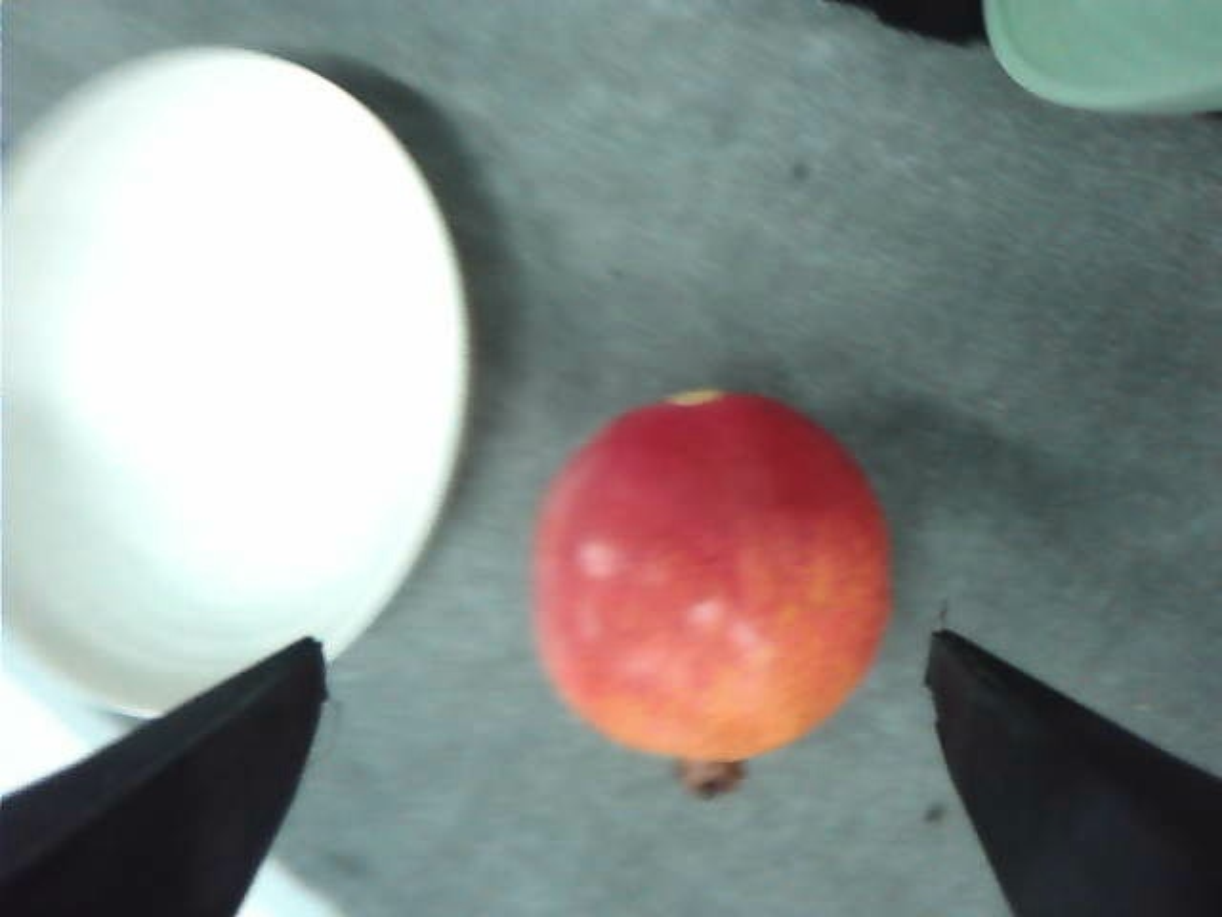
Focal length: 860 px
Question: How wide is the fruit from the gripper's point of view? Report lengths in meters.
Answer: 0.079 m

